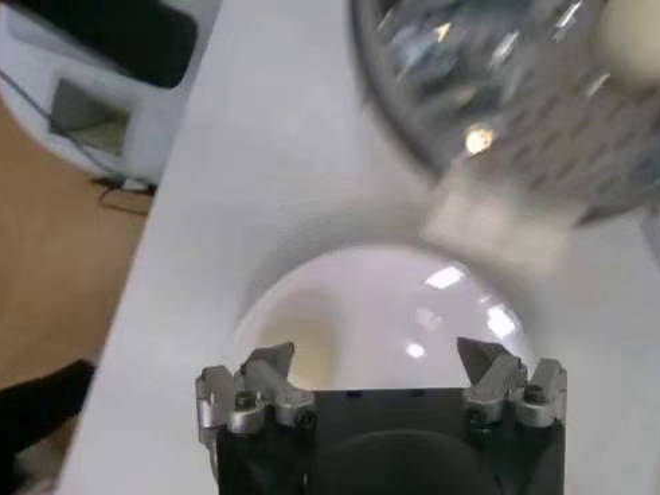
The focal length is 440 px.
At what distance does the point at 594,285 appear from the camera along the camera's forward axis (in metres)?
0.45

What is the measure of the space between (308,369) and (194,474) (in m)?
0.16

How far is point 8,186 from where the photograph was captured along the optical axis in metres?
1.25

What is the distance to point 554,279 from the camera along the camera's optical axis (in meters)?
0.45

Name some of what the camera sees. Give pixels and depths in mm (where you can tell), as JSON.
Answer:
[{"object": "steamer", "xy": [565, 123]}, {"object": "plate", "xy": [403, 291], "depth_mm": 443}]

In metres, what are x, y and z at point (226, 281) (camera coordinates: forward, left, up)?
(0.461, 0.104, -0.035)

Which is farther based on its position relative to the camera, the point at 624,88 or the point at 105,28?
the point at 105,28

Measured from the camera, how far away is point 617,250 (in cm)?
44.8

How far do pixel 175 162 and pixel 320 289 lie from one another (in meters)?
0.20

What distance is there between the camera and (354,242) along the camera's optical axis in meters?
0.46

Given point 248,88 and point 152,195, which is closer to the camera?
point 248,88

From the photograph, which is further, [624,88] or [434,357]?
[434,357]

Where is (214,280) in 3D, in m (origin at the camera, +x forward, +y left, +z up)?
(0.461, 0.116, -0.034)

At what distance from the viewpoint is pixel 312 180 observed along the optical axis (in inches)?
18.18

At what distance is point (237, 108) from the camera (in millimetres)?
467

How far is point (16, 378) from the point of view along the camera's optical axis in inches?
48.29

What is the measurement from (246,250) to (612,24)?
36.2 cm

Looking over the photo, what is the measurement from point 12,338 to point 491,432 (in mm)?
1426
